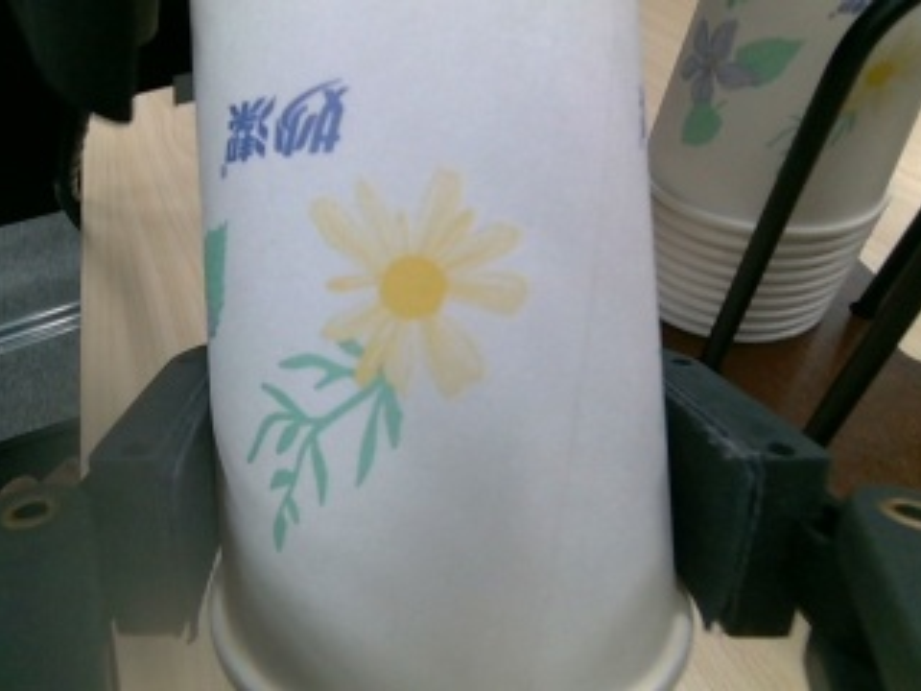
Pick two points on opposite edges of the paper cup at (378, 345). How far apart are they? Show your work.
Physical span ~ 4.4 cm
Edge pixels: (212, 350), (658, 337)
Apparent span = sqrt((658 - 212)**2 + (350 - 337)**2) = 446 px
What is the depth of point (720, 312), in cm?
18.2
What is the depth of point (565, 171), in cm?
5.3
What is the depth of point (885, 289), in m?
0.203
